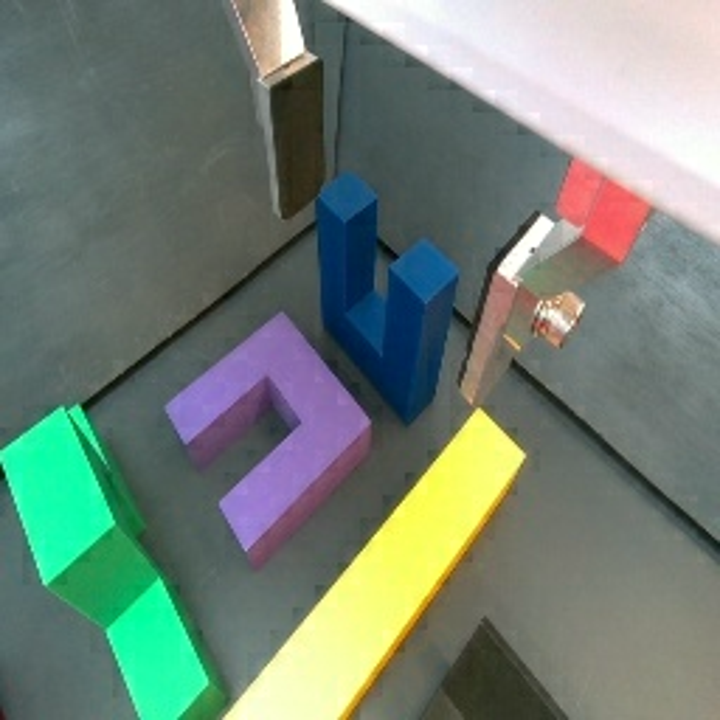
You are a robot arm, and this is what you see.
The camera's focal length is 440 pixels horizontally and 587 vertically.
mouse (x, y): Can't see any mouse
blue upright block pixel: column 403, row 327
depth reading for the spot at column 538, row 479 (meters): 0.308
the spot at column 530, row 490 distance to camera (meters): 0.304
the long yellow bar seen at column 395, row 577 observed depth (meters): 0.239
